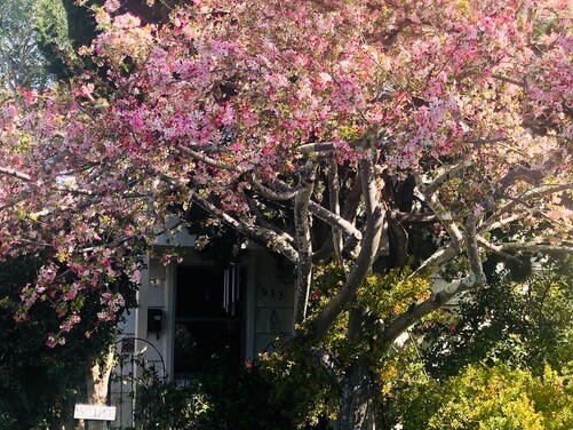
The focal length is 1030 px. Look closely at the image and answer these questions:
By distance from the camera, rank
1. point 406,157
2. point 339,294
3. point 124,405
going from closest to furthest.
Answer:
point 406,157 → point 339,294 → point 124,405

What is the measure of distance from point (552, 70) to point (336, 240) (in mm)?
2743

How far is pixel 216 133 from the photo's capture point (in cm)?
620

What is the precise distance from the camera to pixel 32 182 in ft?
21.6

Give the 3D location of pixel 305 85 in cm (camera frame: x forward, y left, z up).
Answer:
(590, -11, 74)

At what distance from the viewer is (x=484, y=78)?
613 cm

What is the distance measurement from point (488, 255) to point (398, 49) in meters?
3.00

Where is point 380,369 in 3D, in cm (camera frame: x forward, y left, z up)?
(706, -64, -106)

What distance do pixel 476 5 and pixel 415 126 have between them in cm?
108

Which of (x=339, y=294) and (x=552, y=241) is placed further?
(x=552, y=241)

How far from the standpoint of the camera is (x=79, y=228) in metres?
6.76

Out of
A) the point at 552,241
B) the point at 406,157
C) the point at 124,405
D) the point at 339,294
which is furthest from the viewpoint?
the point at 124,405

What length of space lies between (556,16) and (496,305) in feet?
9.48

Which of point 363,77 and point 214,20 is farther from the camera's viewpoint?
point 214,20

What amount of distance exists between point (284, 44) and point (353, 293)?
5.71 feet

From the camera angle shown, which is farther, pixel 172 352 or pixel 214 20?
pixel 172 352

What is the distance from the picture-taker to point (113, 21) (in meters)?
7.83

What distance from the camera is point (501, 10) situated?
20.6 feet

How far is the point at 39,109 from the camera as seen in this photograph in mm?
7340

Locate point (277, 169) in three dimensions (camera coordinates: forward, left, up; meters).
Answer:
(6.52, 0.05, 0.28)

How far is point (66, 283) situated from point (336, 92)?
282cm

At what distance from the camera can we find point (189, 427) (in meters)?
8.91

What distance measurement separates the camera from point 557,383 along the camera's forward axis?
7029mm
